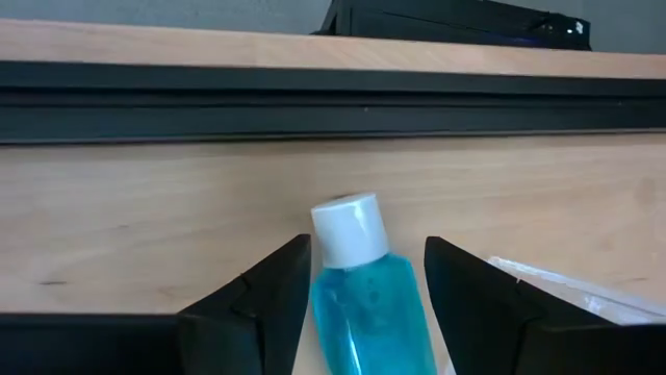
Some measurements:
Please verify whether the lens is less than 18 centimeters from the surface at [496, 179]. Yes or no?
Yes
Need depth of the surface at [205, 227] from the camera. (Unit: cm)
Around 10.7 centimeters
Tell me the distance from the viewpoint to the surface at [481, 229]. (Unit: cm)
Around 13.0 centimeters
